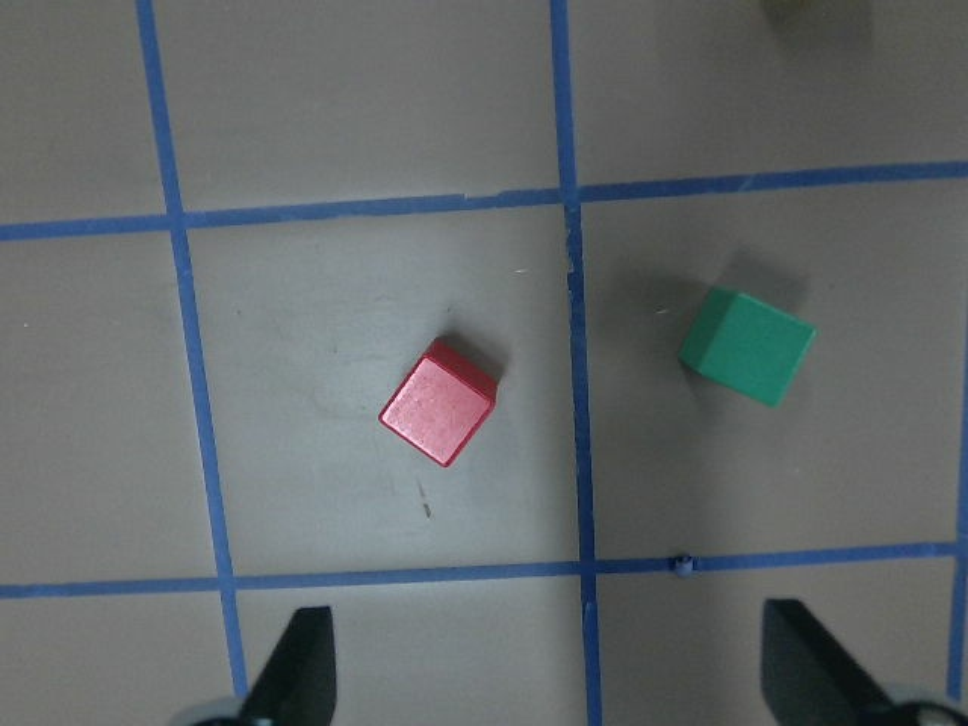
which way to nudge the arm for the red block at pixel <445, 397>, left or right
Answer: left
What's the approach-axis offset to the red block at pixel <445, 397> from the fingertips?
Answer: 23.0 cm
